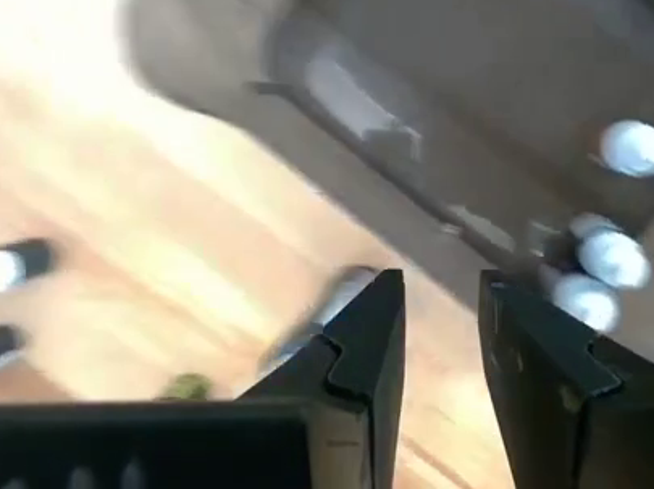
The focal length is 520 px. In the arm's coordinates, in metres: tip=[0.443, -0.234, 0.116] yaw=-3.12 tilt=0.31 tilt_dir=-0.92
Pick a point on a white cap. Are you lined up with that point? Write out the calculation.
White cap: pixel (637, 147)
Going straight down, the gripper lands at: (470, 216)
Gap right in the picture ~ 0.055 m
Gap up in the picture ~ 0.030 m
Picture right, in the arm's axes = (cos(yaw), sin(yaw)) = (cos(-3.12), sin(-3.12)) = (-1.000, -0.022)
Picture up, in the arm's axes = (-sin(yaw), cos(yaw)) = (0.022, -1.000)
Move = gap right * picture right + gap up * picture up = 0.055 * (-1.000, -0.022) + 0.030 * (0.022, -1.000) = (-0.054, -0.031) m
Target = tip + move = (0.443, -0.234) + (-0.054, -0.031) = (0.389, -0.265) m
Length of the move = sqrt((-0.054)**2 + (-0.031)**2) = 0.062 m
Lined up (within 0.02 m)? 0.062 >= 0.02, so no
